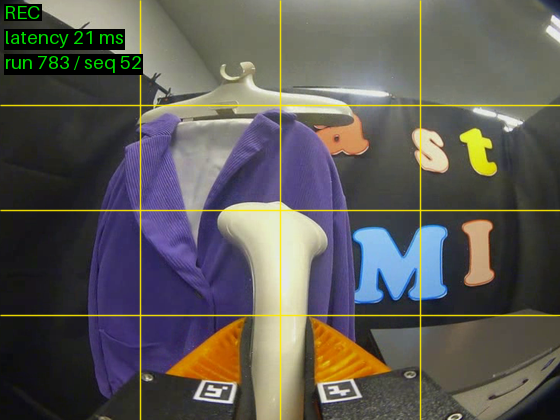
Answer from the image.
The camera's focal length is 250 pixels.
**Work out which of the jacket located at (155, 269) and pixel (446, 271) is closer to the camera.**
jacket located at (155, 269)

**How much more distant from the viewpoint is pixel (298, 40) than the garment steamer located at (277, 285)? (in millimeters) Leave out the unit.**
1722

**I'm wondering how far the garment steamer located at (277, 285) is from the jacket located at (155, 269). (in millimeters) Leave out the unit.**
197

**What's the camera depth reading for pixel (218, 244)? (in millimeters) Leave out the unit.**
279

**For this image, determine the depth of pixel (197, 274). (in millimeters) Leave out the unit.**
251

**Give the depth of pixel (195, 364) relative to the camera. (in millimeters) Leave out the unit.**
81

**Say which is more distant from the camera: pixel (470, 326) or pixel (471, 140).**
pixel (471, 140)

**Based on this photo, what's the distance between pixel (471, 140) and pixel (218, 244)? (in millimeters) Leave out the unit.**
1203

